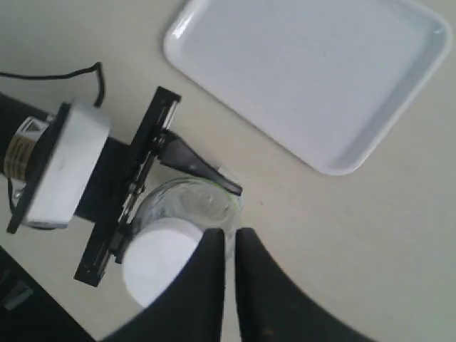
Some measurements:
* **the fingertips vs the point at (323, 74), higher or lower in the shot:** Lower
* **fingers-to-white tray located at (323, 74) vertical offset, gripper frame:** Up by 2.4 cm
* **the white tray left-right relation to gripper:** Right
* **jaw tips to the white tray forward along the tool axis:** 28.5 cm
